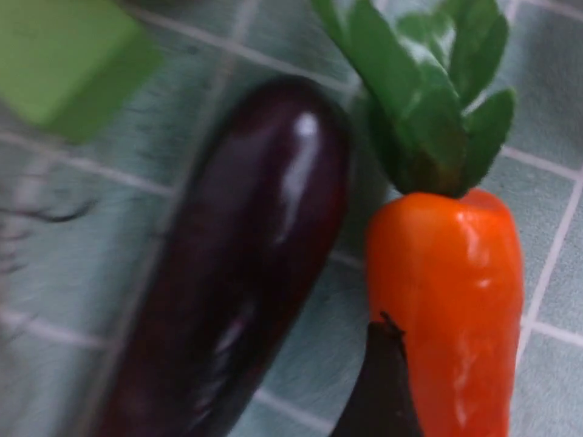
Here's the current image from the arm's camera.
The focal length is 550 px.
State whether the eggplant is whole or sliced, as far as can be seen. Whole, in the visible part
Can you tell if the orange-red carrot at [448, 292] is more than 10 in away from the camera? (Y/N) N
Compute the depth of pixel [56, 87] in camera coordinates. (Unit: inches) Approx. 5.5 in
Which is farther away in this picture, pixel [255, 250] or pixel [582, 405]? Pixel [582, 405]
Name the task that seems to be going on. Possibly reaching for or grasping the carrot
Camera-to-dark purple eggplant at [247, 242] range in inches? Approx. 5.2 in
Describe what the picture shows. A close-up of a shiny dark purple eggplant and an orange-red carrot with green leaves on a grey-green tiled surface, with a green block in the upper left corner and a dark object at the bottom edge.
